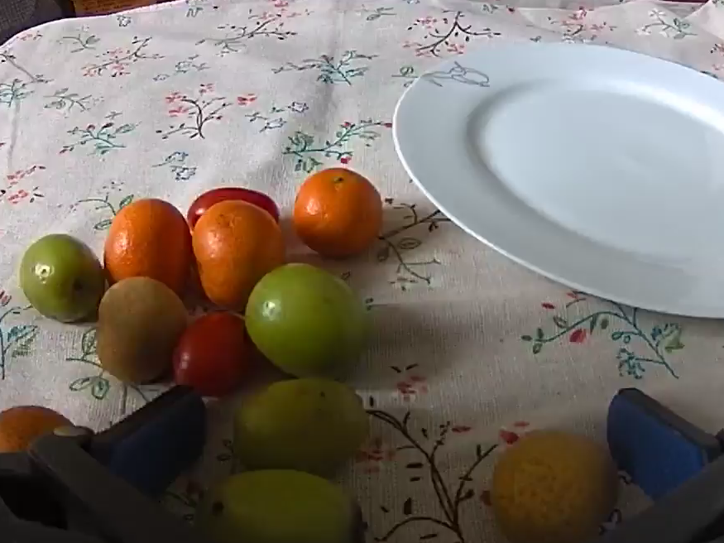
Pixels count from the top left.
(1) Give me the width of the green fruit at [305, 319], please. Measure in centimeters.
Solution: 3.3 centimeters
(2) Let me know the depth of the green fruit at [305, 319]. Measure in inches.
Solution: 6.0 inches
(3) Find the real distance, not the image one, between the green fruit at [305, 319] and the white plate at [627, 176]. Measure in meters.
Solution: 0.153 meters
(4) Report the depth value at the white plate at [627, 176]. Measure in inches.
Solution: 9.5 inches
